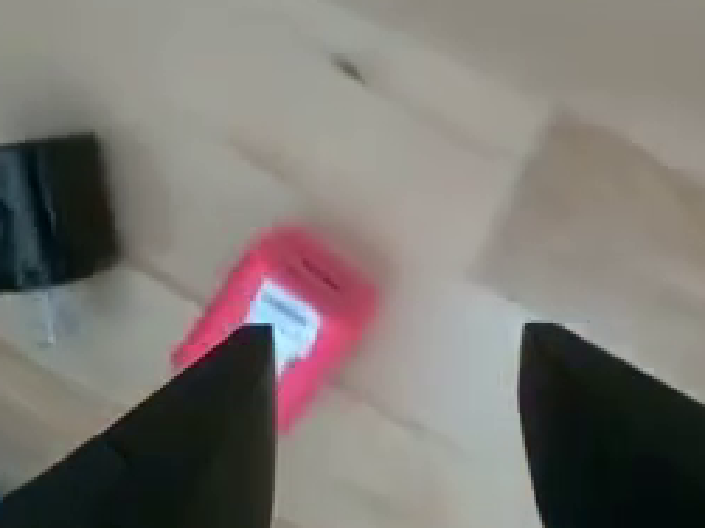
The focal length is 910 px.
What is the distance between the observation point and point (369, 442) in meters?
0.246

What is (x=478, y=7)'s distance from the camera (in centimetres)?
21.1

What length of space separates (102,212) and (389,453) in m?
0.101

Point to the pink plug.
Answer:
(285,318)

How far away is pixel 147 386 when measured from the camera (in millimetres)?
264

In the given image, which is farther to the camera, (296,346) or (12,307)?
(12,307)

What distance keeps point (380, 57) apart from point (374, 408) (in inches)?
3.59

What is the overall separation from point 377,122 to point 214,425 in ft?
0.512

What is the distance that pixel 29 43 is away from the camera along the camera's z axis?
0.826 ft

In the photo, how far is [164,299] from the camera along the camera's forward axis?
256mm

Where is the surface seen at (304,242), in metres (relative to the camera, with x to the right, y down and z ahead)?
(-0.012, -0.006, 0.232)

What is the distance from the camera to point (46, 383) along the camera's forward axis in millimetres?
276

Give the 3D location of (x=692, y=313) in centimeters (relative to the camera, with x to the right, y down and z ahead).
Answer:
(7.8, 1.1, 21.2)

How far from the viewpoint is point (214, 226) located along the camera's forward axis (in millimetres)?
246

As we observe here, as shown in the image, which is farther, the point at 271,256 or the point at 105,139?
the point at 105,139

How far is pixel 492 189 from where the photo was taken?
0.722 feet

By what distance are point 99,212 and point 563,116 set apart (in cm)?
12.3

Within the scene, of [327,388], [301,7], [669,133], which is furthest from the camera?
[327,388]
